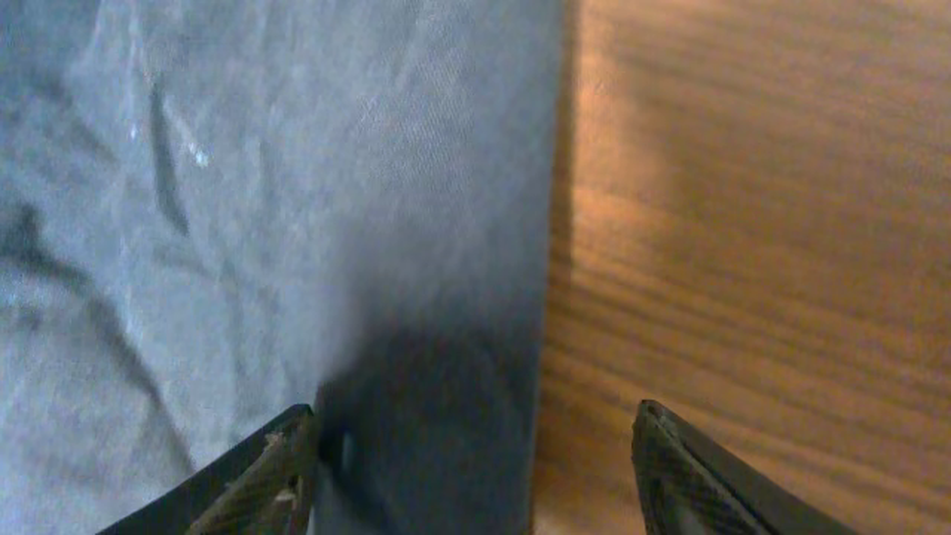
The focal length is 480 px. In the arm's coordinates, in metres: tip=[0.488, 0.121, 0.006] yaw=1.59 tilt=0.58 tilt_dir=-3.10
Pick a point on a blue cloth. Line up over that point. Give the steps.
Blue cloth: at (275, 156)
Going straight down, the gripper lands at: (471, 429)
Offset right in the picture ≈ -0.049 m
Offset up in the picture ≈ 0.064 m
Picture right, in the arm's axes = (cos(yaw), sin(yaw)) = (cos(1.59), sin(1.59)) = (-0.019, 1.000)
Picture up, in the arm's axes = (-sin(yaw), cos(yaw)) = (-1.000, -0.019)
Move = offset right × picture right + offset up × picture up = -0.049 × (-0.019, 1.000) + 0.064 × (-1.000, -0.019) = (-0.063, -0.050) m
New position = tip + move = (0.488, 0.121) + (-0.063, -0.050) = (0.425, 0.071) m
Length of the move = √((-0.063)² + (-0.050)²) = 0.080 m
Lined up before the move (within 0.02 m)? 0.080 ≥ 0.02, so no
